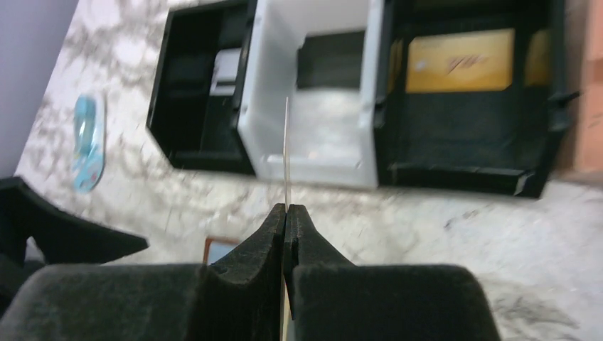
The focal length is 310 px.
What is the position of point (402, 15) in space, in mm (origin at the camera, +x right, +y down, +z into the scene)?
(93, -148, 288)

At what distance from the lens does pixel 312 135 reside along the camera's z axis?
0.334 metres

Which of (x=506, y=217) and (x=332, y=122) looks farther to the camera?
(x=332, y=122)

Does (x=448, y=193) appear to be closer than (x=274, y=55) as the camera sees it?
Yes

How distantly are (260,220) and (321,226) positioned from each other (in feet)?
0.236

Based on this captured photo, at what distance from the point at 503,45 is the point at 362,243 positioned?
0.220 m

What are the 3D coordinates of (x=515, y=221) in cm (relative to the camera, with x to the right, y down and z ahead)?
(17.4, 4.0, 25.1)

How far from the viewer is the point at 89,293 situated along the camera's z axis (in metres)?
0.032

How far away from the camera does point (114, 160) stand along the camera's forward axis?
45.8 centimetres

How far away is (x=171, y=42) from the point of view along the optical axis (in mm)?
341

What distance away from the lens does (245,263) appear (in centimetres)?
7.9

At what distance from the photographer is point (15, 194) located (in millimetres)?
225

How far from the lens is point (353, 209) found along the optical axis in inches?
12.02

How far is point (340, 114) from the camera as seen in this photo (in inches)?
12.79

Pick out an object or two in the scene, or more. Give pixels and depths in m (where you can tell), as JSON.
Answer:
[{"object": "gold card", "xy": [460, 60], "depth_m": 0.286}, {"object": "thin credit card", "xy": [286, 149]}]

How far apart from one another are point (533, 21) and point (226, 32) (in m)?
0.315

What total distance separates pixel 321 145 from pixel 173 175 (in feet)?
0.681

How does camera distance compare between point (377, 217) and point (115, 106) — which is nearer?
point (377, 217)
